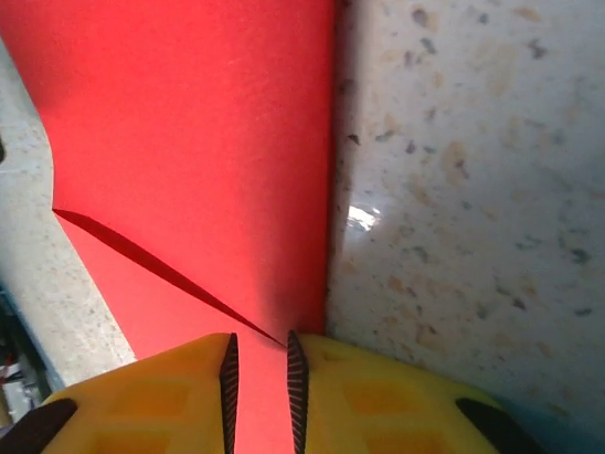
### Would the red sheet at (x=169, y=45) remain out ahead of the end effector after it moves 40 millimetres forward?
no

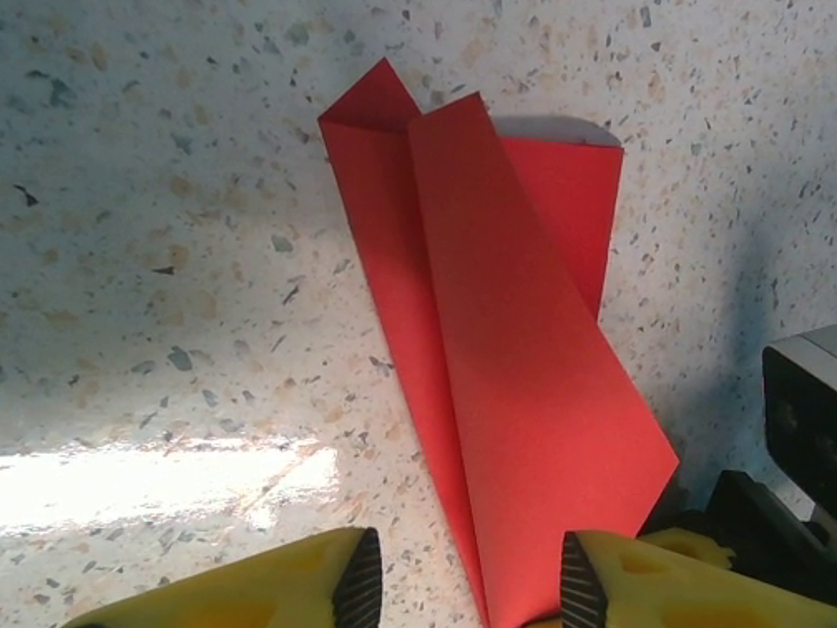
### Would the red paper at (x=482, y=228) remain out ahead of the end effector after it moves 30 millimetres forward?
yes

